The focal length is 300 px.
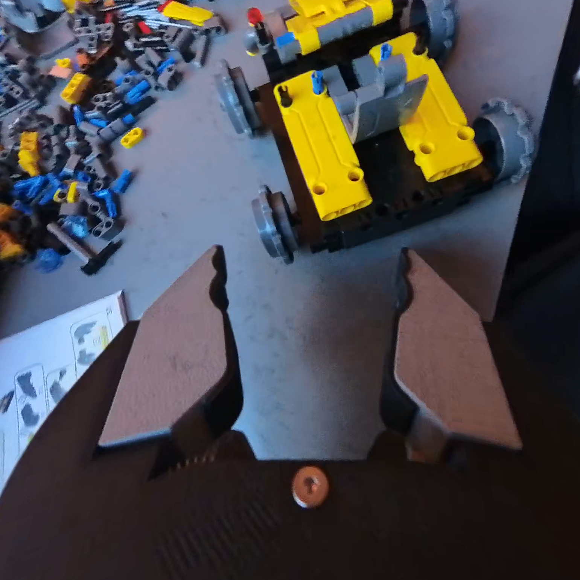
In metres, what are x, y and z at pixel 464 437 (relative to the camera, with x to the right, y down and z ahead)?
(0.035, 0.029, 0.060)

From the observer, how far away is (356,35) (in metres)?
0.141

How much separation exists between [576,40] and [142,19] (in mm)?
372

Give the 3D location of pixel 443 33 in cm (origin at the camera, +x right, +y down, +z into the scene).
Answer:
(7.9, -13.1, 14.2)

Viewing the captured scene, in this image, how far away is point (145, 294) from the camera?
0.608 ft

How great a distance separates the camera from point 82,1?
22.5 cm

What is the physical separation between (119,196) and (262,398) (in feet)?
0.512

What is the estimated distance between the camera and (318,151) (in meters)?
0.131

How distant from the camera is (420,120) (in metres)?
0.123

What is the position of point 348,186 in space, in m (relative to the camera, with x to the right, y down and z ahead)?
(0.026, -0.044, 0.125)

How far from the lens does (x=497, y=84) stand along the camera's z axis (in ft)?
0.515

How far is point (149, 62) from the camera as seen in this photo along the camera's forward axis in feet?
0.693

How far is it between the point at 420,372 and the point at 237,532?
4.9 centimetres

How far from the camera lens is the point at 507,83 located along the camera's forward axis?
0.156 metres

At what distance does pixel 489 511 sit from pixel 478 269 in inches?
4.93

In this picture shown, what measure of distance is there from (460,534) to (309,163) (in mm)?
127

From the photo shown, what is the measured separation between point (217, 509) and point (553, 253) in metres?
0.310

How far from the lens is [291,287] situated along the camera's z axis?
165 mm
